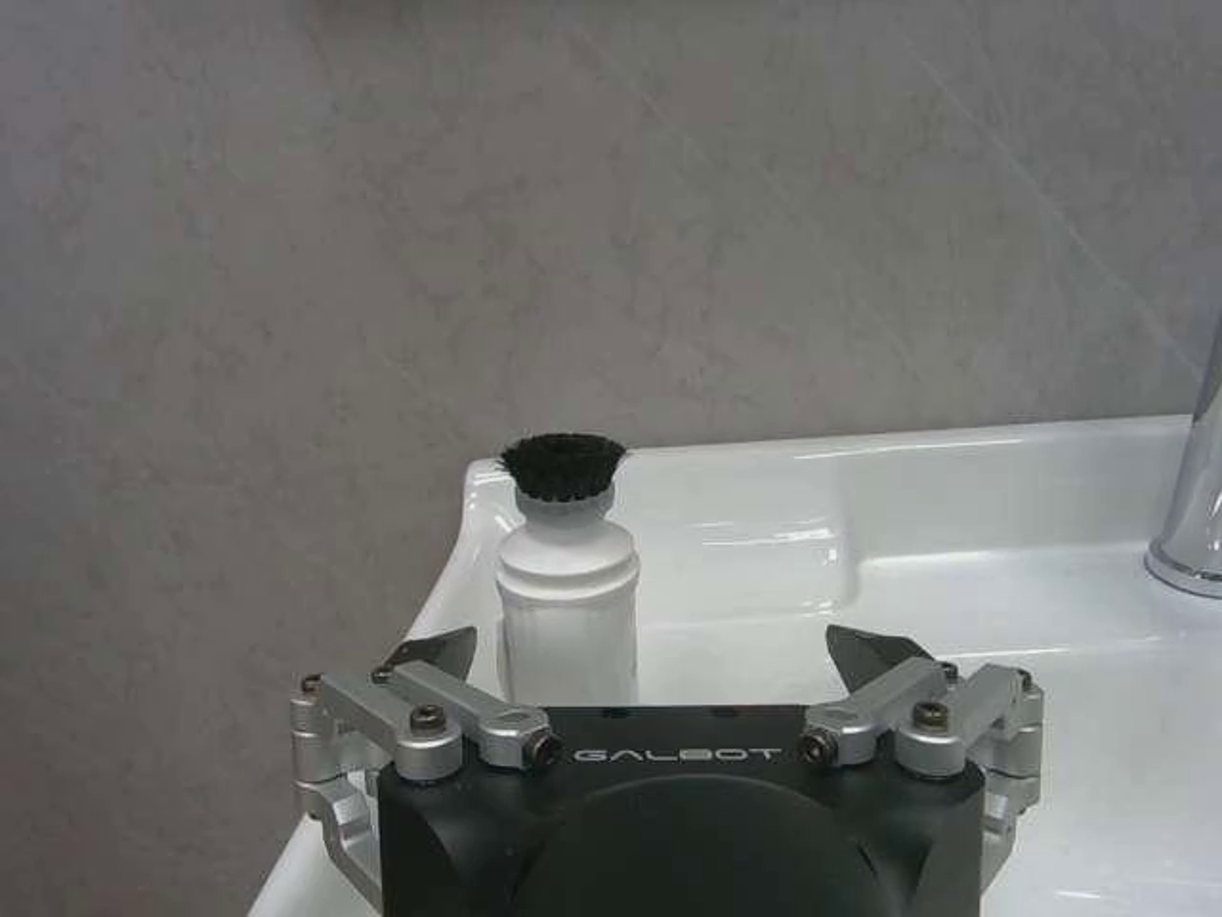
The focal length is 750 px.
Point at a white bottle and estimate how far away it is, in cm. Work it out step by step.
Position in the image: (569, 568)
Opposite edges: (503, 596), (634, 596)
Size in the image = 634 - 503 = 131 px
Real size ≈ 3.4 cm
Depth = focal length * real size / size in the image = 750 * 3.4 / 131 = 19.5 cm
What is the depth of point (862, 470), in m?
0.425
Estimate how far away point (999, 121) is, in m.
0.386
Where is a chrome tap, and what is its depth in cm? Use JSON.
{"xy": [1186, 554], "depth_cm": 38.5}
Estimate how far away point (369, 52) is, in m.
0.384
